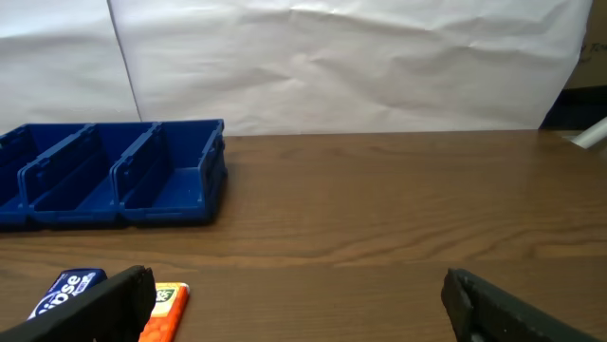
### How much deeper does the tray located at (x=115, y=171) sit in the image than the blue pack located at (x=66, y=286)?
7.7 cm

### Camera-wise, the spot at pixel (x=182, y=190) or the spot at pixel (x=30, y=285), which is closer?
The spot at pixel (x=30, y=285)

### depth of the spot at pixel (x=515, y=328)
6.9 cm

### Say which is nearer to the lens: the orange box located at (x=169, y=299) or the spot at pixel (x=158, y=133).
The orange box located at (x=169, y=299)

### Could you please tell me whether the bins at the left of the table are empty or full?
They look empty

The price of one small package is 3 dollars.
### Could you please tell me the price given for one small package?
The price given for one small package is 3 dollars.

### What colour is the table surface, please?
Brown

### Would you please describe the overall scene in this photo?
A wooden table stands in front of a white, slightly wrinkled backdrop, with a row of three joined blue bins on the left. Two small packages, one dark blue and one orange, lie near the front left. Two dark gripper fingers reach in from the bottom of the view.

